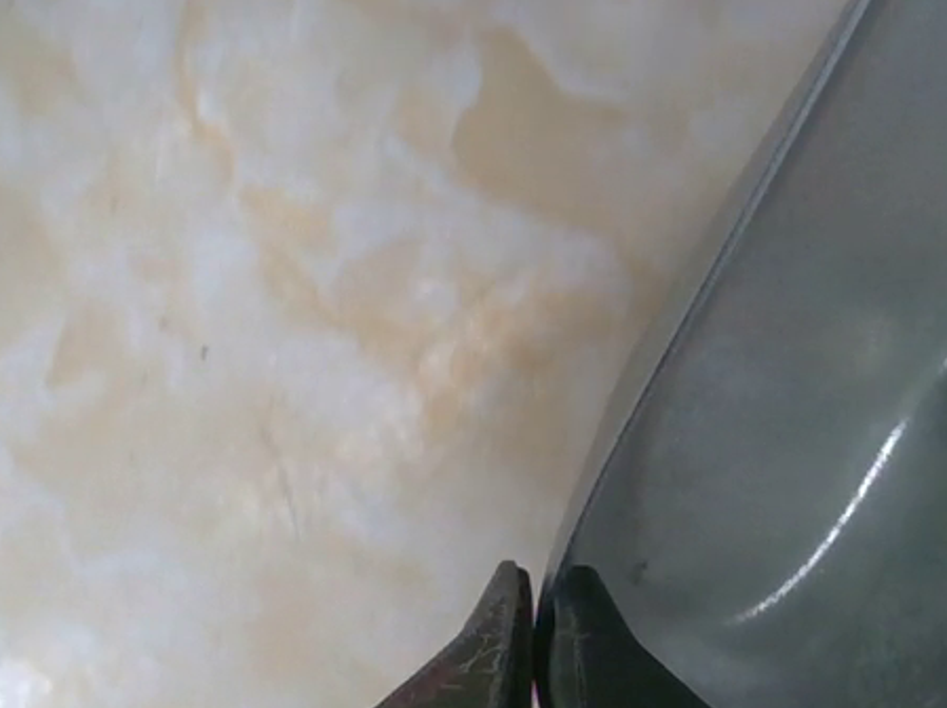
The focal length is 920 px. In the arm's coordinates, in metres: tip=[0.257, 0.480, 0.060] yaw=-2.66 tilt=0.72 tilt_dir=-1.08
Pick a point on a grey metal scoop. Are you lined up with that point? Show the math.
Grey metal scoop: at (851, 454)
Spot straight below the gripper: (561, 521)
Error right in the picture ≈ 0.057 m
Error up in the picture ≈ 0.016 m
Picture right, in the arm's axes = (cos(yaw), sin(yaw)) = (cos(-2.66), sin(-2.66)) = (-0.886, -0.463)
Picture up, in the arm's axes = (-sin(yaw), cos(yaw)) = (0.463, -0.886)
Move = error right × picture right + error up × picture up = 0.057 × (-0.886, -0.463) + 0.016 × (0.463, -0.886) = (-0.043, -0.041) m
New position = tip + move = (0.257, 0.480) + (-0.043, -0.041) = (0.214, 0.439) m
Length of the move = √((-0.043)² + (-0.041)²) = 0.059 m
Lined up (within 0.02 m)? 0.059 ≥ 0.02, so no
